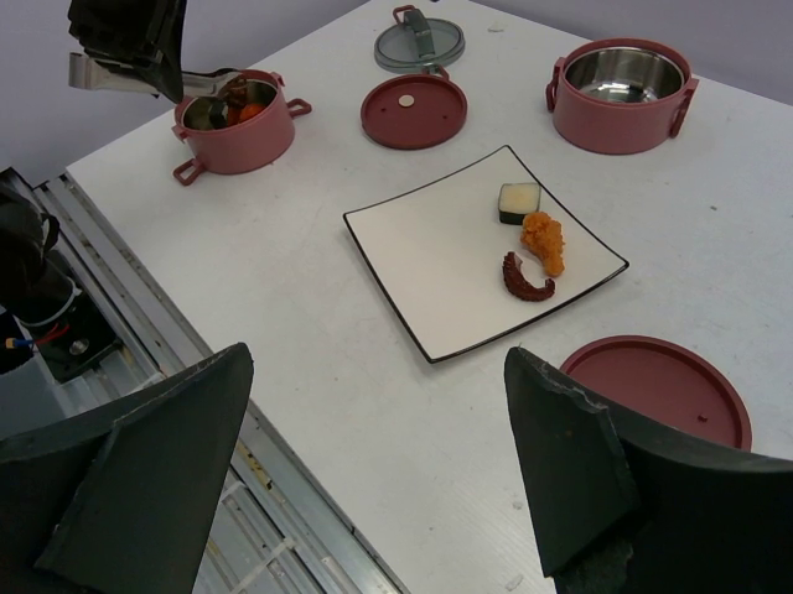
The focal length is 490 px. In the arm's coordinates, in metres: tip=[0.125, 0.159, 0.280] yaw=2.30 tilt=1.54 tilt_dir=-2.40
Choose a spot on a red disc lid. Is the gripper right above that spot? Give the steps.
Red disc lid: pixel (653, 376)
Spot straight below the gripper: (435, 543)
Gap right in the picture ≈ 0.191 m
Gap up in the picture ≈ 0.125 m
Picture right, in the arm's axes = (cos(yaw), sin(yaw)) = (cos(2.30), sin(2.30)) = (-0.666, 0.746)
Picture up, in the arm's axes = (-sin(yaw), cos(yaw)) = (-0.746, -0.666)
Move = gap right · picture right + gap up · picture up = 0.191 · (-0.666, 0.746) + 0.125 · (-0.746, -0.666) = (-0.220, 0.059) m
Target = tip + move = (0.125, 0.159) + (-0.220, 0.059) = (-0.095, 0.218) m
Distance to move = √((-0.220)² + 0.059²) = 0.228 m
Lined up (within 0.02 m)? 0.228 ≥ 0.02, so no
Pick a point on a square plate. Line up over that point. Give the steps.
Square plate: pixel (434, 244)
Spot straight below the gripper: (435, 543)
Gap right in the picture ≈ 0.011 m
Gap up in the picture ≈ 0.287 m
Picture right, in the arm's axes = (cos(yaw), sin(yaw)) = (cos(2.30), sin(2.30)) = (-0.666, 0.746)
Picture up, in the arm's axes = (-sin(yaw), cos(yaw)) = (-0.746, -0.666)
Move = gap right · picture right + gap up · picture up = 0.011 · (-0.666, 0.746) + 0.287 · (-0.746, -0.666) = (-0.221, -0.183) m
Target = tip + move = (0.125, 0.159) + (-0.221, -0.183) = (-0.096, -0.024) m
Distance to move = √((-0.221)² + (-0.183)²) = 0.287 m
Lined up already (within 0.02 m)? 0.287 ≥ 0.02, so no
